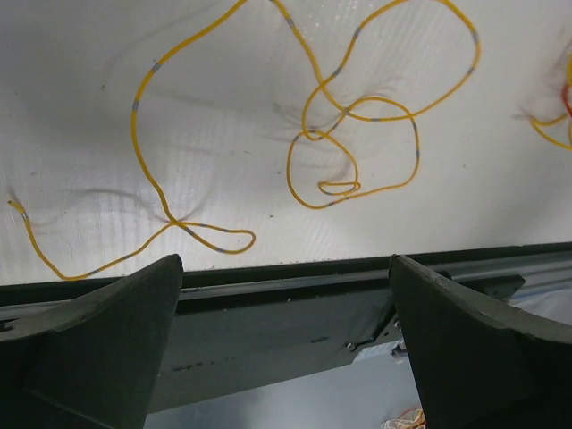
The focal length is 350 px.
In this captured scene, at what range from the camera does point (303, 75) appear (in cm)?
14.5

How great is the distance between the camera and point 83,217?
5.98 inches

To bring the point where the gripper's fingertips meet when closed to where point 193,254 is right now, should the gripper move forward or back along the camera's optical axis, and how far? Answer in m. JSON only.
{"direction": "forward", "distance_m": 0.042}

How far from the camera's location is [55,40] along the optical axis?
10.7 centimetres

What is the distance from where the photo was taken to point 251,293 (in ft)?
0.783

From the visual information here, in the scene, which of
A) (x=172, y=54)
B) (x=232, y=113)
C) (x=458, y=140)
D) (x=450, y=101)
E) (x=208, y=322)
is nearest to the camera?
(x=172, y=54)

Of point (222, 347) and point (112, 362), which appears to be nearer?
point (112, 362)

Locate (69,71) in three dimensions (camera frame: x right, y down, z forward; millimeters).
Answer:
(-72, -49, 114)

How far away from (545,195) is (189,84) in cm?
31.2

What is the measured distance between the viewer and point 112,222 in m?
0.159

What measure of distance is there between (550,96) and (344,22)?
160 millimetres

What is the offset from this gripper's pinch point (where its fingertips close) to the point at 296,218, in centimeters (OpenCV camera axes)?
(0.6, -1.8, 5.3)

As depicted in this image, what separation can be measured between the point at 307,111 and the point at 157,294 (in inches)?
3.91

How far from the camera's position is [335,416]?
1.709 ft

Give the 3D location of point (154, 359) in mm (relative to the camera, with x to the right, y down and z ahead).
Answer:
(-46, 48, 119)

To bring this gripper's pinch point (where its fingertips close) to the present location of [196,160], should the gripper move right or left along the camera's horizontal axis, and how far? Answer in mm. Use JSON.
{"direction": "left", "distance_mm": 39}

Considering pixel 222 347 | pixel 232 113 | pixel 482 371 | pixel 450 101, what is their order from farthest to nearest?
pixel 222 347 → pixel 450 101 → pixel 232 113 → pixel 482 371

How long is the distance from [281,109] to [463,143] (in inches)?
4.96

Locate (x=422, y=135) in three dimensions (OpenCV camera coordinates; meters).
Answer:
(0.075, -0.047, 0.196)

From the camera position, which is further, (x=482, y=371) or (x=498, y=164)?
(x=498, y=164)

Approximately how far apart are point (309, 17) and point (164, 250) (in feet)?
0.419

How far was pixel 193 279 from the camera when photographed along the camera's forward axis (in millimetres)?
206

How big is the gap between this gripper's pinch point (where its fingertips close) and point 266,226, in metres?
0.052

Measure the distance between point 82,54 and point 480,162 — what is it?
0.229 m

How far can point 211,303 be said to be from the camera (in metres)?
0.228

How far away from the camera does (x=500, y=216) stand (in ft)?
0.973
